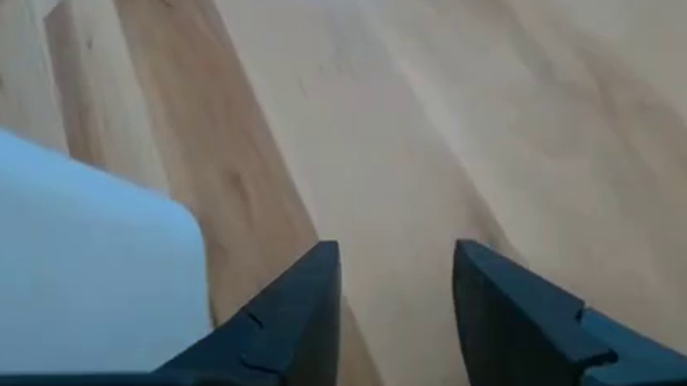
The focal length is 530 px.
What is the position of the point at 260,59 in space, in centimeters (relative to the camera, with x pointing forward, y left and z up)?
(16.4, 2.6, 4.1)

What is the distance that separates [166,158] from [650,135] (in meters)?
0.139

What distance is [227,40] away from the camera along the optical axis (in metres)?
0.173

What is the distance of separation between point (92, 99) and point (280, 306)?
0.535ft

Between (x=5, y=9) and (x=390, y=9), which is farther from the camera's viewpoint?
(x=5, y=9)

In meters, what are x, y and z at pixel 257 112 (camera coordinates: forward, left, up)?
(0.161, 0.026, 0.024)

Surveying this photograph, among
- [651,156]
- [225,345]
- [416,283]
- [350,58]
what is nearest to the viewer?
[225,345]

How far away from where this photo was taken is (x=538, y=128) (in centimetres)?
11.7

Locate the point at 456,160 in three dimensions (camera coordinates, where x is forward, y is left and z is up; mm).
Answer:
(127, -27, 8)

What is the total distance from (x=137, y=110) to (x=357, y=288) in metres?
0.108

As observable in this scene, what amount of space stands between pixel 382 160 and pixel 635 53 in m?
0.062

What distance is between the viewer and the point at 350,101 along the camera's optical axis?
14.4 centimetres

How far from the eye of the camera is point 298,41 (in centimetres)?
15.8

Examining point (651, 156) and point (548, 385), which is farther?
point (651, 156)

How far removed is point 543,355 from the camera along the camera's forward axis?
0.219ft

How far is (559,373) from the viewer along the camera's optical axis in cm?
6.3

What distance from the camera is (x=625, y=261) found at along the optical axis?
10.5 cm

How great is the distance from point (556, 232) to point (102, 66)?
175 millimetres

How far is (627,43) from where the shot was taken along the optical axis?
112 millimetres

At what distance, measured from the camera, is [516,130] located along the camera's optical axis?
12.0cm

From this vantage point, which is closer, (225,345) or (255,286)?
(225,345)

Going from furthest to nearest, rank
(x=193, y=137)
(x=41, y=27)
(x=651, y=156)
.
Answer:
1. (x=41, y=27)
2. (x=193, y=137)
3. (x=651, y=156)
